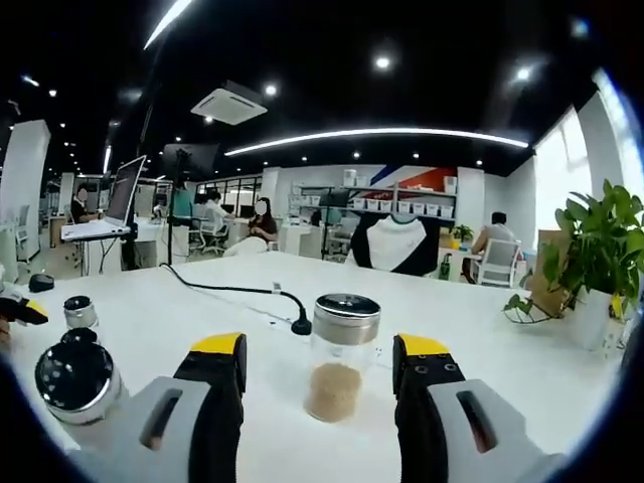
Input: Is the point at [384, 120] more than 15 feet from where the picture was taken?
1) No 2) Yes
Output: 1)
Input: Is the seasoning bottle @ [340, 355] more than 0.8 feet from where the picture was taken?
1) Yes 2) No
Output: 2)
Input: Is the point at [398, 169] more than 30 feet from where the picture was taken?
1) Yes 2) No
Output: 2)
